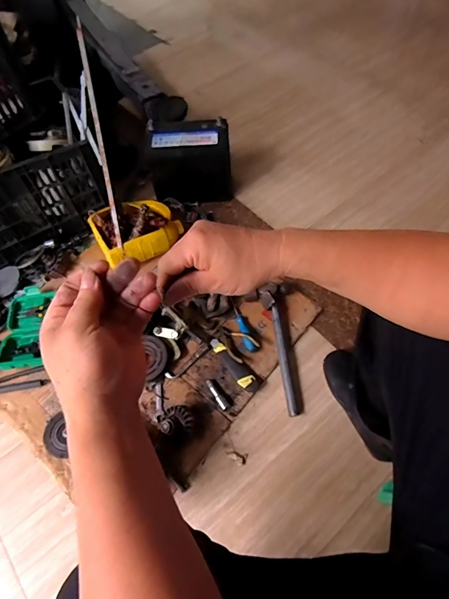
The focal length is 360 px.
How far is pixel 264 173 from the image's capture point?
1187mm

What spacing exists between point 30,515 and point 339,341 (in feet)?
2.564

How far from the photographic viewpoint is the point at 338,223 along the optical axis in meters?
1.076

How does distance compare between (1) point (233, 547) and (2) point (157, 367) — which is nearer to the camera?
(1) point (233, 547)

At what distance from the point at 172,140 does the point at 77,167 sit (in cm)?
26.2

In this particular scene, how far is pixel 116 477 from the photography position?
0.846 feet

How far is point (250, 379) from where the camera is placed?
829 mm

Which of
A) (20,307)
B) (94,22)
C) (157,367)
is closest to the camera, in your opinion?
(157,367)

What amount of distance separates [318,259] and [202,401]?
586 mm

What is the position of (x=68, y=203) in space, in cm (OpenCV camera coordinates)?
(-42.9, -26.4, 100.3)

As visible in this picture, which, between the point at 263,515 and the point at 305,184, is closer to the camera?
the point at 263,515

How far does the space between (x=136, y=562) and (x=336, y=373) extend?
65.9cm

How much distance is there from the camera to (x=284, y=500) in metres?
0.732

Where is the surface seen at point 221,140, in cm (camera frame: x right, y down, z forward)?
(-0.7, -43.6, 100.1)

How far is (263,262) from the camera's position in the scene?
0.338m

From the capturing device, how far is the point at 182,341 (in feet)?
2.974

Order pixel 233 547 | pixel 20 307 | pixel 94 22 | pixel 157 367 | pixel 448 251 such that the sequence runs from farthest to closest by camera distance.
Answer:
pixel 94 22 → pixel 20 307 → pixel 157 367 → pixel 233 547 → pixel 448 251

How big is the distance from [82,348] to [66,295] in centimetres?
6.4

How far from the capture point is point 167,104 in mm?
1190

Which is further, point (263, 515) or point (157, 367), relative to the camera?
point (157, 367)

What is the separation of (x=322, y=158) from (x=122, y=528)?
4.066ft

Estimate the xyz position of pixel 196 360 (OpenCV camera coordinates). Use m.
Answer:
(-0.068, 0.147, 0.881)

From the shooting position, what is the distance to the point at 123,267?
307mm
